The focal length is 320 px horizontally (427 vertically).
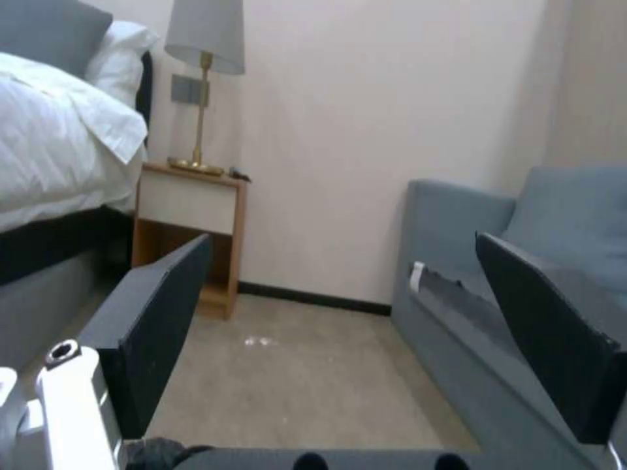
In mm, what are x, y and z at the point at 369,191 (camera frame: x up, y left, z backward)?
(188, -278, -1678)

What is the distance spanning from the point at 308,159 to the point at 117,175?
0.860m

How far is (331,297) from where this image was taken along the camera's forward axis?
67.31 inches

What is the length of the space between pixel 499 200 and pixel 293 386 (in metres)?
1.221

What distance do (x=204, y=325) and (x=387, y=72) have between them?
125.0 centimetres

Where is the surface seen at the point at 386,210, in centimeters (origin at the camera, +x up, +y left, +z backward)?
(11.5, -37.5, -169.9)

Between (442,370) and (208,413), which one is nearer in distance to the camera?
(208,413)

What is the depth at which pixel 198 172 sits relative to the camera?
1.268 meters

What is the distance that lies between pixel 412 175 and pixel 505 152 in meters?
0.543

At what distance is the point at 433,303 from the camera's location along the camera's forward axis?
3.976 ft

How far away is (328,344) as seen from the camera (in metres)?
1.317

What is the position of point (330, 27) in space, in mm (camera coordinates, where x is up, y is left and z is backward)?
(777, -72, -1561)

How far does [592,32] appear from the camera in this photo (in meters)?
1.552

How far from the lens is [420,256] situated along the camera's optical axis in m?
1.567

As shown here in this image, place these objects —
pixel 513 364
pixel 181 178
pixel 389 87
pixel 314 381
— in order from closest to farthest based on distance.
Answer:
pixel 513 364 < pixel 314 381 < pixel 181 178 < pixel 389 87

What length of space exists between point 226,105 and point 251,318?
78.1cm

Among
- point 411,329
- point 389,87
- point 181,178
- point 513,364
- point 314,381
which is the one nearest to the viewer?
point 513,364

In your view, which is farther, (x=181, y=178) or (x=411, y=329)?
(x=411, y=329)

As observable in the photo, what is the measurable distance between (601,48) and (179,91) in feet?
6.523

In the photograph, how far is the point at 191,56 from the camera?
131.4cm

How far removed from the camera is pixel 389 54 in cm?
160.9

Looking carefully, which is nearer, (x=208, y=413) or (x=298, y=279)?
(x=208, y=413)

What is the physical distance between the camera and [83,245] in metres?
1.048
